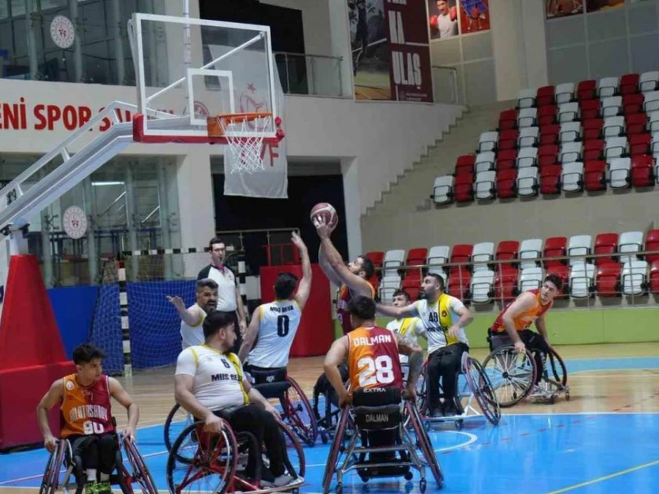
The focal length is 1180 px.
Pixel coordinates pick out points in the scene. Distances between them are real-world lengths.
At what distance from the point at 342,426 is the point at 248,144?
15.8 ft

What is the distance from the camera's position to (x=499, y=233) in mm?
20632

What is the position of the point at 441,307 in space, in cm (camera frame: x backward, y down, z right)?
(-1051, 53, 100)

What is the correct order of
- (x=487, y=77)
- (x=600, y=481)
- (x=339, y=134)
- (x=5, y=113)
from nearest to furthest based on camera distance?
1. (x=600, y=481)
2. (x=5, y=113)
3. (x=339, y=134)
4. (x=487, y=77)

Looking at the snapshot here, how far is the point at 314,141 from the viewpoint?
69.8 feet

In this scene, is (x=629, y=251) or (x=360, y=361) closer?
(x=360, y=361)

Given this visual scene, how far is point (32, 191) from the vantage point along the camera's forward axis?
10850mm

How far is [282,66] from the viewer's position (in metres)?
21.0

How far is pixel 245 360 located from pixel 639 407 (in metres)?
3.93

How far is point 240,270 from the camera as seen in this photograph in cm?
1847

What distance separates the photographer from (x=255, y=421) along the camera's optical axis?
23.4 feet

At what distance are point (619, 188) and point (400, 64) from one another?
5.38m

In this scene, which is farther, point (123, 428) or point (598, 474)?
point (123, 428)

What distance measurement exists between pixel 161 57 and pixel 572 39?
34.3 ft

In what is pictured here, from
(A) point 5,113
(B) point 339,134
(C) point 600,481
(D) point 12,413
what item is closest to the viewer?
(C) point 600,481

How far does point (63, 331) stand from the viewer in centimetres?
1736

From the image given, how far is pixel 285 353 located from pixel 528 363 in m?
3.67

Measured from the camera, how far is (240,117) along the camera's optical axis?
11.4 m

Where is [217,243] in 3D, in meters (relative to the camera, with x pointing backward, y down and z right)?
(-11.22, -0.04, -1.07)

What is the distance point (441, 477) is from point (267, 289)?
12743mm

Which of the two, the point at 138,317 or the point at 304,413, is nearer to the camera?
the point at 304,413

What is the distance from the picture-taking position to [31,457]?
34.2 feet

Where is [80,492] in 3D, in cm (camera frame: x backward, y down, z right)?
(-676, 141, -143)
